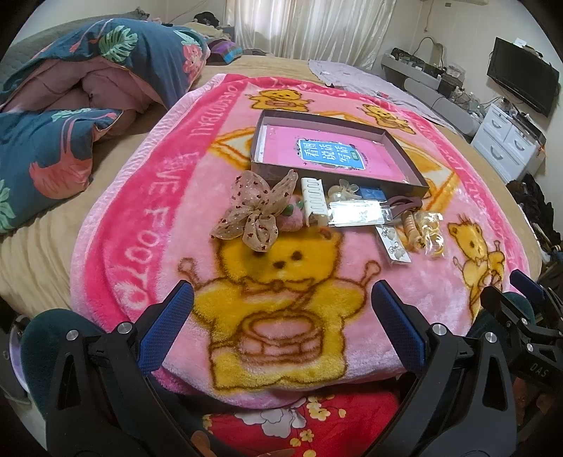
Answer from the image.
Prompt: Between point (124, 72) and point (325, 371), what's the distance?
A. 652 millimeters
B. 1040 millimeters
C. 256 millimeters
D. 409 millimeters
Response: A.

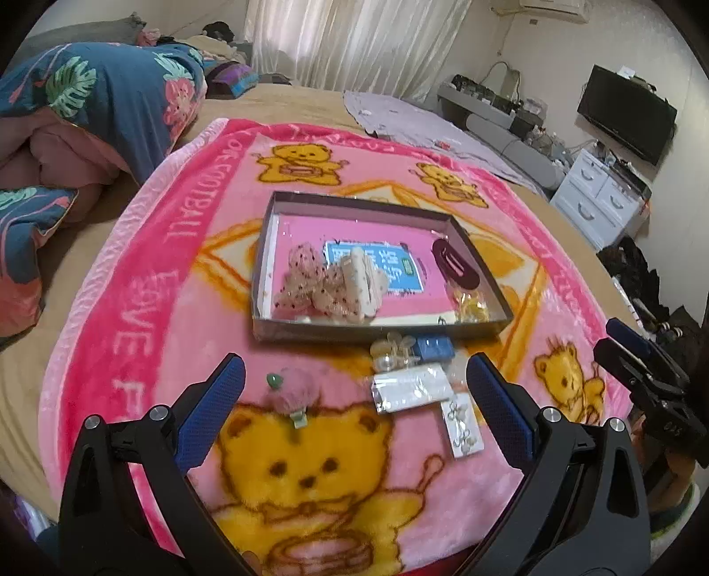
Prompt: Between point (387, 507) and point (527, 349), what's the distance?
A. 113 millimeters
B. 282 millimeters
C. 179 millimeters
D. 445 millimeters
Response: B.

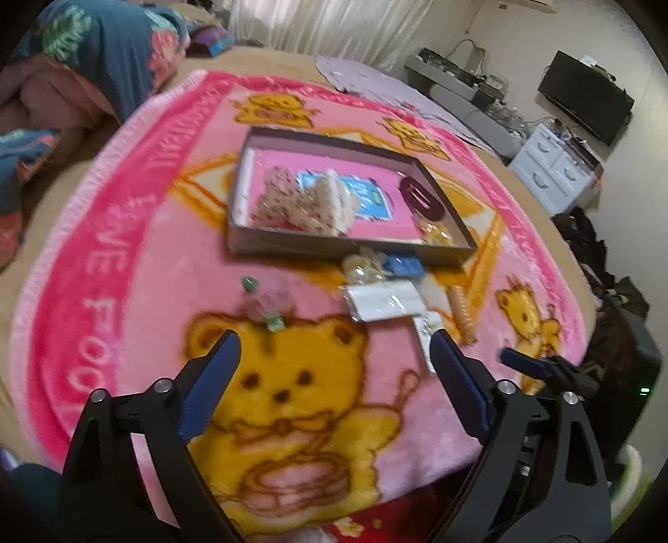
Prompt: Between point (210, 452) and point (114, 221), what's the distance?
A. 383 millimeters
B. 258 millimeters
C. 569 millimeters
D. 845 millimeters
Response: B.

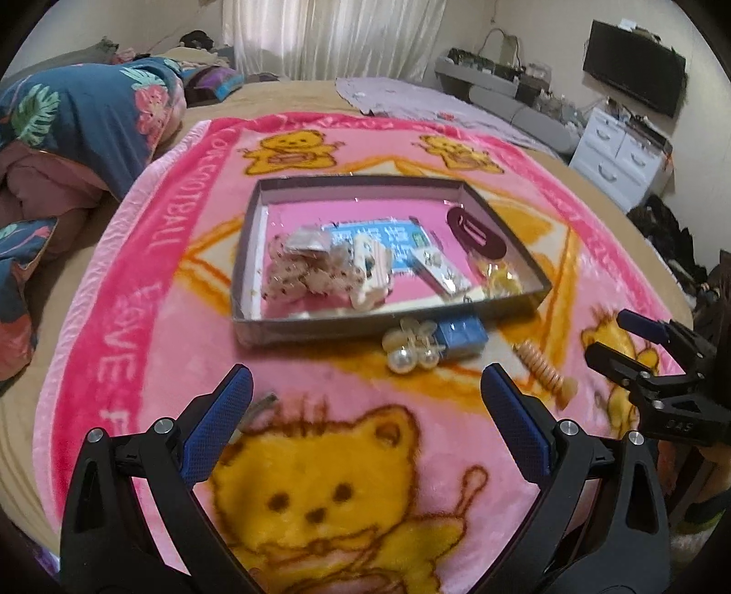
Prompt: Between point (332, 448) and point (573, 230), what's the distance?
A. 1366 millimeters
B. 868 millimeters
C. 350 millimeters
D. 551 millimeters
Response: D.

